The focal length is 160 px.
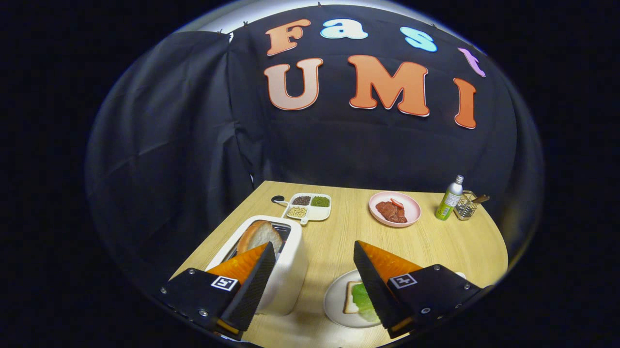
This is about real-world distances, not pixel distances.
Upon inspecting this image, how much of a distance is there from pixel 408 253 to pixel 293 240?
328 mm

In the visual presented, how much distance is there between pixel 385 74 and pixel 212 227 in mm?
1300

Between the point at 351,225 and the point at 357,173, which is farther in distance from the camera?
the point at 357,173

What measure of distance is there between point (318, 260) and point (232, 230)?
29.5cm

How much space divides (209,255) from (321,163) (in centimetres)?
68.3

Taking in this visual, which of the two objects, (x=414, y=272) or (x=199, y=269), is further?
(x=199, y=269)

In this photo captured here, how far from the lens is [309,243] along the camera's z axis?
40.6 centimetres

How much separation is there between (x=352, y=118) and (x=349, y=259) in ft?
2.03

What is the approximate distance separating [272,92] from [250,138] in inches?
13.56

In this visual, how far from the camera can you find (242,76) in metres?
0.64

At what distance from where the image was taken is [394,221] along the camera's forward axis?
0.44m

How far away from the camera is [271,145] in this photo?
2.844ft

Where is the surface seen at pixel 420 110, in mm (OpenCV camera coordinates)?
(454, -344, 499)

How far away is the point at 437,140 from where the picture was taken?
1.772 ft

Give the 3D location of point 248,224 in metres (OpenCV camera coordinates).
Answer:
(-0.121, 0.094, 0.264)

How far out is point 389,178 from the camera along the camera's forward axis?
720 millimetres

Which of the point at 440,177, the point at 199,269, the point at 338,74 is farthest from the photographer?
the point at 440,177

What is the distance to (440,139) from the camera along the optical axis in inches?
20.89

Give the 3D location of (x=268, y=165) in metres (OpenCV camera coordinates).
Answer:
(-0.286, -0.109, 0.968)

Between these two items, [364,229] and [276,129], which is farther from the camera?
[276,129]

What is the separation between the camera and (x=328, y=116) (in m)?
0.67

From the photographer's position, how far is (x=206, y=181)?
730mm

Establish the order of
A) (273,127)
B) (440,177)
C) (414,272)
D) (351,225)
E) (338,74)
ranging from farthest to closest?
(273,127) > (440,177) > (338,74) > (351,225) > (414,272)
